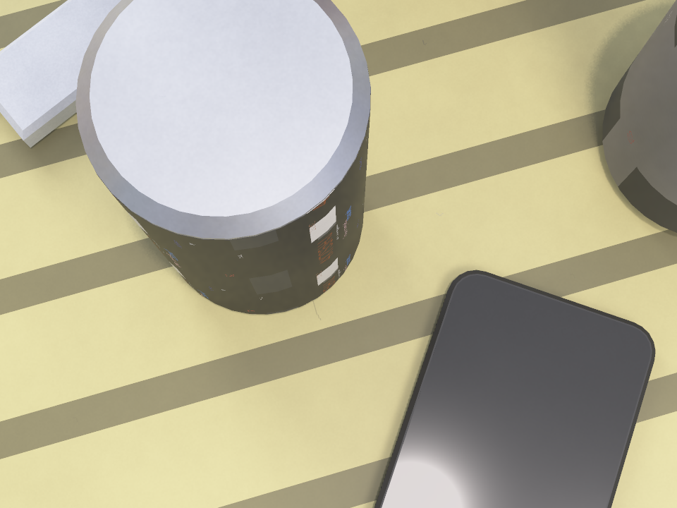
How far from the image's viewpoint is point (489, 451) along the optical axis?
1.080 ft

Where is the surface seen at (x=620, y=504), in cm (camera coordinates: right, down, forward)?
(8.9, 7.9, 33.4)

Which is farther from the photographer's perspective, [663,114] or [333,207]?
[663,114]

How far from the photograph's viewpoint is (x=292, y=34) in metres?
0.236

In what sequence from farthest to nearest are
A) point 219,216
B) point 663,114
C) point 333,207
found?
point 663,114 > point 333,207 > point 219,216

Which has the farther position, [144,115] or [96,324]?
[96,324]

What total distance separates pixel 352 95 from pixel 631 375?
15.3 cm

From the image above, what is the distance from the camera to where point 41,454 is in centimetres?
33.8

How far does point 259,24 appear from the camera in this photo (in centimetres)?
23.7

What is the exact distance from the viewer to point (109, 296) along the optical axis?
34.8cm

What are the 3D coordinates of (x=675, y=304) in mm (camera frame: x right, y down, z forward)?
(110, 16, 346)

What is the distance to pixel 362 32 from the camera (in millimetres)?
366

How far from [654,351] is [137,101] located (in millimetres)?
188

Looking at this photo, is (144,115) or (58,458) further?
(58,458)

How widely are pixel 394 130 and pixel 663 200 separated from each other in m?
0.091

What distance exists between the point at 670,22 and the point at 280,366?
157mm

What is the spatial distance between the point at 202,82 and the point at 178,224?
3.2cm

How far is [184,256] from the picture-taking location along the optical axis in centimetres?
26.2

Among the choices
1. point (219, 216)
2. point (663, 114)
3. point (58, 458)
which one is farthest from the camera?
point (58, 458)

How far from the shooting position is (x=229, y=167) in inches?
9.05

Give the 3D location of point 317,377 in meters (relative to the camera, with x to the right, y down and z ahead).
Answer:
(-0.007, 0.040, 0.343)

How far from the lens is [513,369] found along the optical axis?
33.4 centimetres

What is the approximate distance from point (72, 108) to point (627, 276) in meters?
0.192
